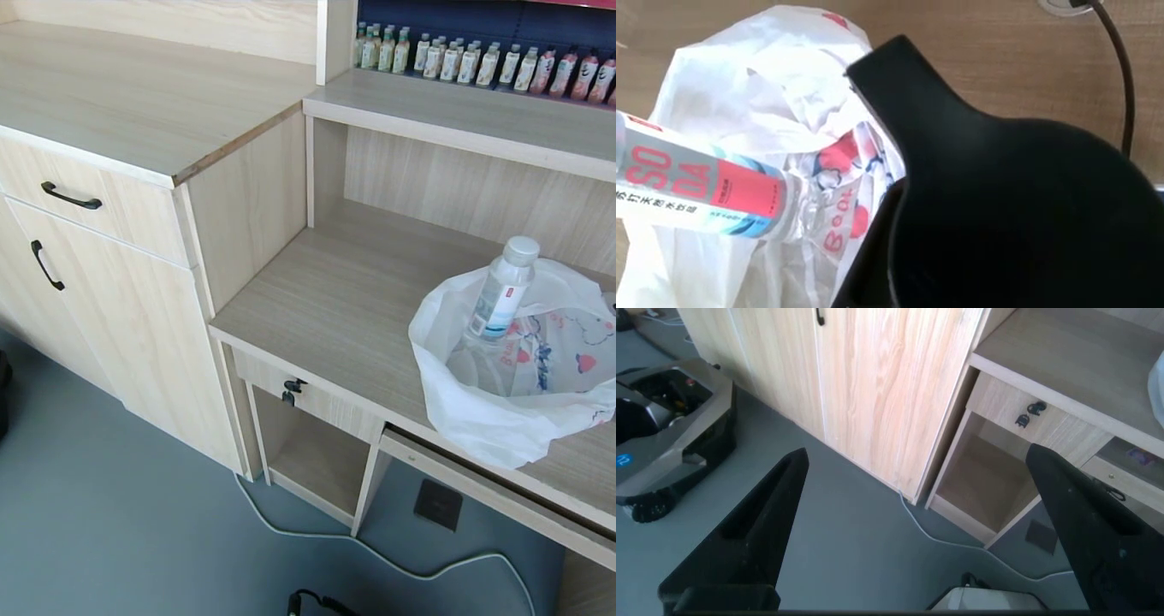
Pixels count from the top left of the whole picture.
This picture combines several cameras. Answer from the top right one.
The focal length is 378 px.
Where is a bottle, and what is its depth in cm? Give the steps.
Pixel: (675, 175)
Edge pixels: (669, 225), (683, 137)
Apparent size = sqrt((683 - 669)^2 + (225 - 137)^2) = 89 px
Physical size ≈ 5.3 cm
Distance = focal length * physical size / apparent size = 378 * 5.3 / 89 = 22.5 cm
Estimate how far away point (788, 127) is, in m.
0.309
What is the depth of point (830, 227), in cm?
30.8
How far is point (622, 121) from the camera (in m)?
0.192
